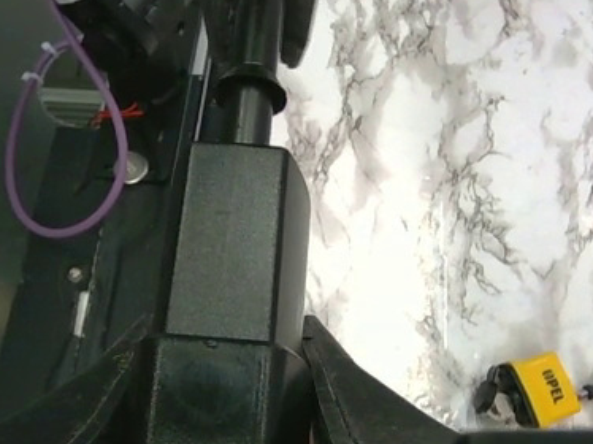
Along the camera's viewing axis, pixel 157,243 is 19.8 in out.
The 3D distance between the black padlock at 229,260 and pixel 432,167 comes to 17.3 in.
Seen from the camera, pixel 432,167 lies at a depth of 20.5 in.
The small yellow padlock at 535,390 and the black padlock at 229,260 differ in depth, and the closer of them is the black padlock.
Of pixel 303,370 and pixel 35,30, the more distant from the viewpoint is pixel 35,30.
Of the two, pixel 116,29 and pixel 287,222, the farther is pixel 116,29.
